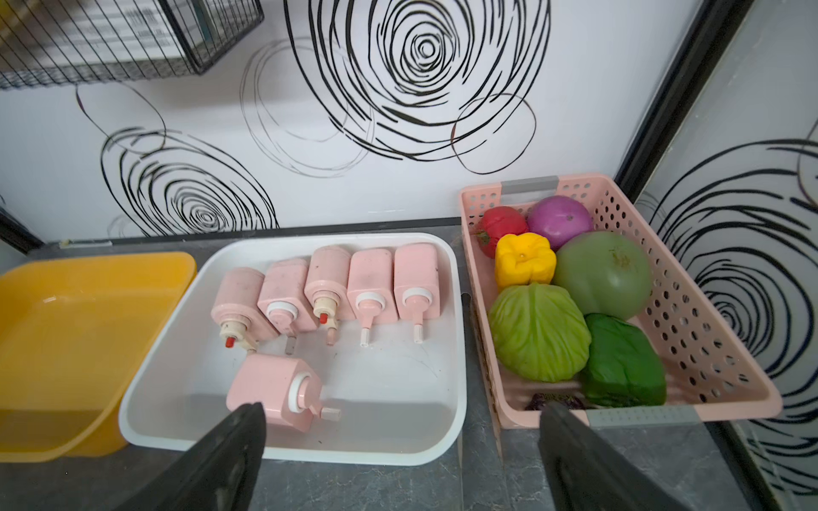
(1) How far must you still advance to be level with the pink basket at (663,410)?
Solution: Approximately 3.4 in.
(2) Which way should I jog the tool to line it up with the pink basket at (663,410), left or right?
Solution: right
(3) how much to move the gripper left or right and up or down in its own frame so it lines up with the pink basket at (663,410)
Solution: Right: 8.0 in, then down: 4.4 in.
